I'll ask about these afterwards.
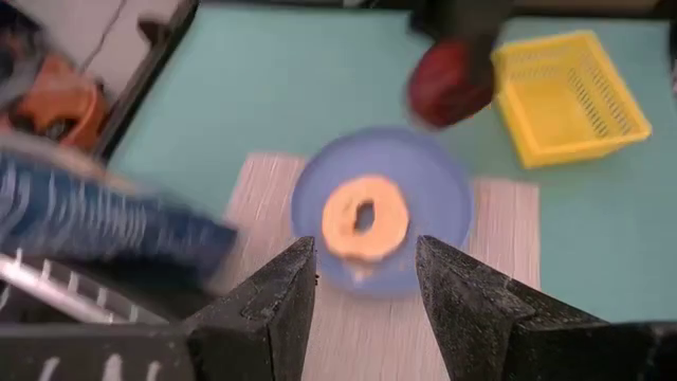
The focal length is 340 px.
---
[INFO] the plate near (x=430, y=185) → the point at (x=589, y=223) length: 16.8 cm.
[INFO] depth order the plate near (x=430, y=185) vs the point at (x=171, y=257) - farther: The plate near (x=430, y=185).
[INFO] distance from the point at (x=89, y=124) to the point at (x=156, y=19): 120.9 cm.
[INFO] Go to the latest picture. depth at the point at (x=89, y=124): 150.0 cm.
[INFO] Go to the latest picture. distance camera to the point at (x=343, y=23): 54.4 cm.
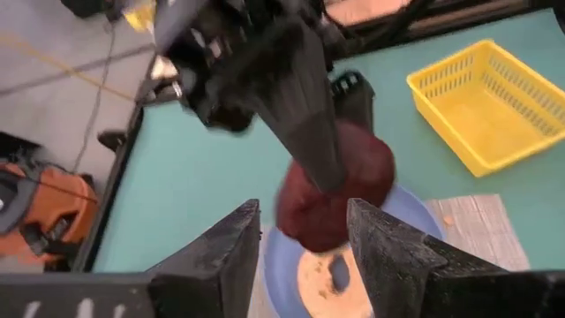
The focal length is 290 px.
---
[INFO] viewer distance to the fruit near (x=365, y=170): 14.3 cm.
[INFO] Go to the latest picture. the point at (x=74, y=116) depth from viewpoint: 243.7 cm.
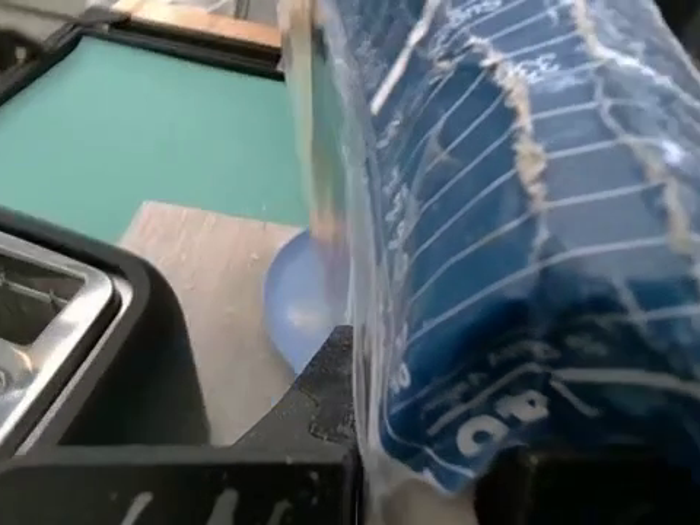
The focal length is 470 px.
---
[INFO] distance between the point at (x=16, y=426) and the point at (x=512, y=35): 17.0 cm.
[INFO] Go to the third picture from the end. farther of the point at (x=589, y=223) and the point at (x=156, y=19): The point at (x=156, y=19).
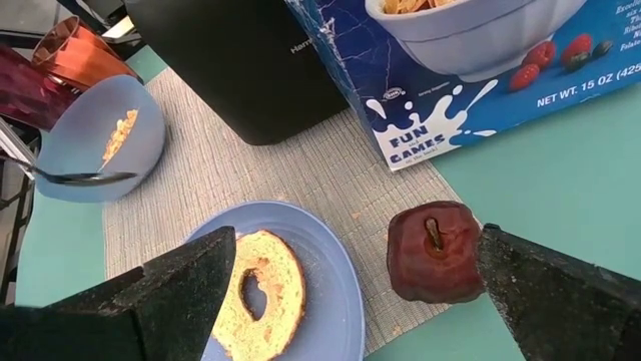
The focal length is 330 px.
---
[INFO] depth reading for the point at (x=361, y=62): 19.1 cm.
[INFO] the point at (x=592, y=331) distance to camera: 6.4 cm.
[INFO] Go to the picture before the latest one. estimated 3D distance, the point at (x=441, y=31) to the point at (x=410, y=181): 2.9 cm.
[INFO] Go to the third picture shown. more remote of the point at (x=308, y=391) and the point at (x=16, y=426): The point at (x=16, y=426).
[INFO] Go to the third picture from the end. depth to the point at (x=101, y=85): 254.3 cm.
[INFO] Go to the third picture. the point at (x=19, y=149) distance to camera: 48.3 cm.
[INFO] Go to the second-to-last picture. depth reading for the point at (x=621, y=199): 5.5 cm.
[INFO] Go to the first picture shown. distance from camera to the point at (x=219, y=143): 48.4 cm.
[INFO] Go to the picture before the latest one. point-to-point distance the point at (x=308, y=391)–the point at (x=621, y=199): 4.8 cm.
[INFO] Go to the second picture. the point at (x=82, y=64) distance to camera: 286.2 cm.
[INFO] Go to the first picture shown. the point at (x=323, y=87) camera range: 49.5 cm.
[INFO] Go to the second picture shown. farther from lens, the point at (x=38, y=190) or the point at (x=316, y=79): The point at (x=38, y=190).
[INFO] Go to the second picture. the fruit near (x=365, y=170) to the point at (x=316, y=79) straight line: 5.1 cm.
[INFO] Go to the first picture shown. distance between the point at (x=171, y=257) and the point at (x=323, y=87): 31.0 cm.
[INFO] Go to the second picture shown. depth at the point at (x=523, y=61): 37.5 cm.
